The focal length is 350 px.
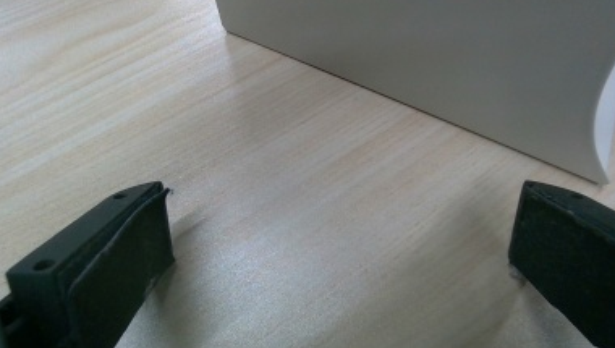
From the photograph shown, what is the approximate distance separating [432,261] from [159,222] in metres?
0.073

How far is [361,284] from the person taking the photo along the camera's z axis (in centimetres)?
9.5

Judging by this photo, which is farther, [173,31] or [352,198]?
[173,31]

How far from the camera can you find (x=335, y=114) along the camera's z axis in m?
0.120

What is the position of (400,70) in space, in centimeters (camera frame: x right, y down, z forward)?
(2.9, -3.3, 11.0)

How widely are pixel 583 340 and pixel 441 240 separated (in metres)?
0.038

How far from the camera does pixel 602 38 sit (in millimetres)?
75

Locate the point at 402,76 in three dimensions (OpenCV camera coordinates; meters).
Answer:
(0.030, -0.031, 0.112)

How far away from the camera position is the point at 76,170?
0.110 metres

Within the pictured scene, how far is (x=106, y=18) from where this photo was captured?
0.140 meters

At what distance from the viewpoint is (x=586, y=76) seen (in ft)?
0.273

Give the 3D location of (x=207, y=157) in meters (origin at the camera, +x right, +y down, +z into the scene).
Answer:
(-0.032, -0.005, 0.112)

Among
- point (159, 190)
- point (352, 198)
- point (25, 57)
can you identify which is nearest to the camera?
point (159, 190)

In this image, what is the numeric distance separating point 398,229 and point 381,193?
12mm

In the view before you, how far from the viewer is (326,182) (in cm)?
10.8

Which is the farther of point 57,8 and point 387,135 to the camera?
point 57,8

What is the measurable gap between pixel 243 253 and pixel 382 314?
0.134ft

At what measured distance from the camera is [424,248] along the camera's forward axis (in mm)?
100

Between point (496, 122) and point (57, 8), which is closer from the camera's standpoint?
point (496, 122)

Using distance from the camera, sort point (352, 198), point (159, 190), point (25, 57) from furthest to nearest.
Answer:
point (25, 57) → point (352, 198) → point (159, 190)

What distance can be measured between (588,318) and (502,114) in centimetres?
5.9

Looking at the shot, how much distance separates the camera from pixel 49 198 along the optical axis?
0.106 m

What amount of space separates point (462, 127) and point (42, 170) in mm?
136
